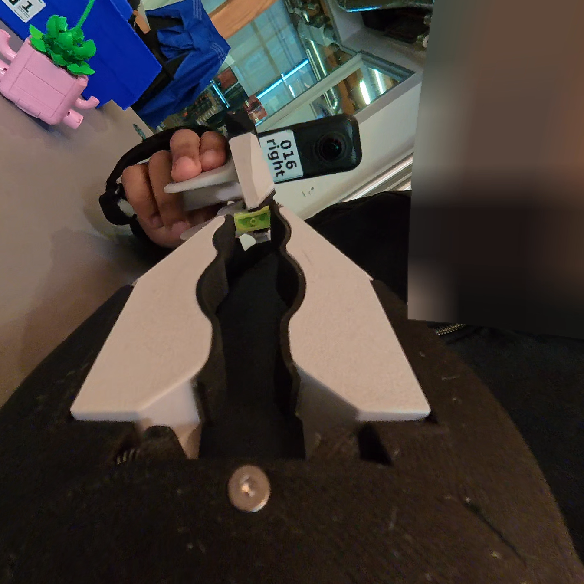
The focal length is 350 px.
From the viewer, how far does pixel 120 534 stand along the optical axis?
48 mm

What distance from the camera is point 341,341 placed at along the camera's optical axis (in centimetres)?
8.2

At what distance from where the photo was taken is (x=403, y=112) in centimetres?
289.5

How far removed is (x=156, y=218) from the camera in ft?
0.775

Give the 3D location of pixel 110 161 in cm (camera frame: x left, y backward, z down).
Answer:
(21.0, -36.3, -15.1)

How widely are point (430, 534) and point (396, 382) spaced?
2.6 centimetres

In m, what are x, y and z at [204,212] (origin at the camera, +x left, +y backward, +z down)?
(0.066, -0.242, -0.059)

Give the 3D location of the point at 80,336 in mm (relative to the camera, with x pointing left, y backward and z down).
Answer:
(48, -76, 10)

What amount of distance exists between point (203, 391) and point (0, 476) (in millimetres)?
34

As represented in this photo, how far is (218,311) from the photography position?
308 mm

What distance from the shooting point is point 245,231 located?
0.145m

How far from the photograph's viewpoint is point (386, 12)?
340.1 cm

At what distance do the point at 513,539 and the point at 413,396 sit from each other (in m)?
0.023

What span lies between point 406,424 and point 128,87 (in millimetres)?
482

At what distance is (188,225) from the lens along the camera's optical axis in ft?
0.788

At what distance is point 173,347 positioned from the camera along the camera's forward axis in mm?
76
